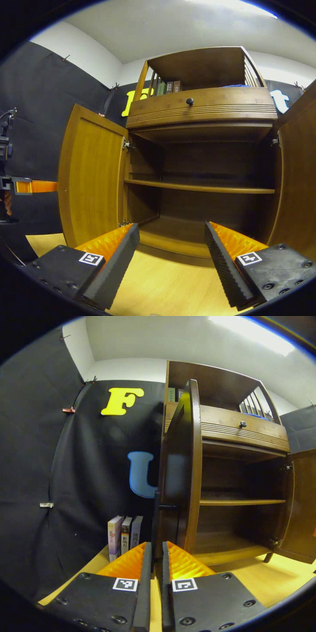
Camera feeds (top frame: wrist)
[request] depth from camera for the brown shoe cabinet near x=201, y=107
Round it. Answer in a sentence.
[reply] In this image, the depth of the brown shoe cabinet near x=201, y=107 is roughly 0.43 meters.
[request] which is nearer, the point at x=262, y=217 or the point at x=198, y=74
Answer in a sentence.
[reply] Weighing the point at x=262, y=217 against the point at x=198, y=74 for camera distance, the nearer is the point at x=262, y=217.
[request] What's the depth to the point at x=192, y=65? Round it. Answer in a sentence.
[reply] Seen from the camera, the point at x=192, y=65 lies at a depth of 0.68 meters.
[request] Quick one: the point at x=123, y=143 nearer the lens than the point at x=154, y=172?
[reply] yep
